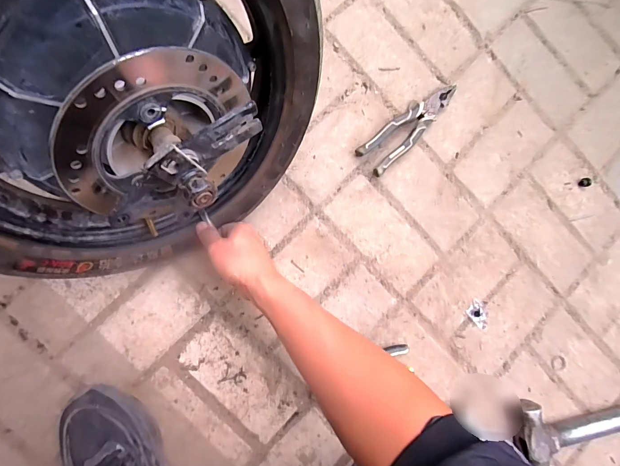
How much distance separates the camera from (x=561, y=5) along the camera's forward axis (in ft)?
2.044

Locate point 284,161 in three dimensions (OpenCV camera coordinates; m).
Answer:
(-0.032, -0.087, 0.420)

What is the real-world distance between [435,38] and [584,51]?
11.27 inches

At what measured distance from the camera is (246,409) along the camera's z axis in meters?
0.497

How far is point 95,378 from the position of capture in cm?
45.9

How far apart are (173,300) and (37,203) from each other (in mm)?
212

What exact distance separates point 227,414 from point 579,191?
679 mm

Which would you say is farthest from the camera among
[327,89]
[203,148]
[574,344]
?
[574,344]

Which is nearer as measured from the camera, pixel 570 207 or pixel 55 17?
pixel 55 17

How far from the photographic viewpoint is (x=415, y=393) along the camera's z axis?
28.3 cm

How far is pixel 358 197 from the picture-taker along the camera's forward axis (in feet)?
1.775

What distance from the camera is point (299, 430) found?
0.512m

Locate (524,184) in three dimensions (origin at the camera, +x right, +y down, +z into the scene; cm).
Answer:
(36.0, -8.3, 60.1)

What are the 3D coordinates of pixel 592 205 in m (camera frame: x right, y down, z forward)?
(0.491, -0.048, 0.624)

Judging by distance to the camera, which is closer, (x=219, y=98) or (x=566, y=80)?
(x=219, y=98)

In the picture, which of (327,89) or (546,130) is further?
(546,130)

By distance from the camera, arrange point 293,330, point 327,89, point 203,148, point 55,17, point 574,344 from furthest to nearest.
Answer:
point 574,344 > point 327,89 > point 293,330 > point 203,148 > point 55,17

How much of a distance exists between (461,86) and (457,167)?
13.3 cm

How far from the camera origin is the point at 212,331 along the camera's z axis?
0.492 metres

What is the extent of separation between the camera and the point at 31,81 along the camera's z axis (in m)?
0.220

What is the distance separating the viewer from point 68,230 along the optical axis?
1.127 feet

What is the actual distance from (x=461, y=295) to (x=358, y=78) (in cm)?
37.9

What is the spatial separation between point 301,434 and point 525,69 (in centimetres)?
69.7
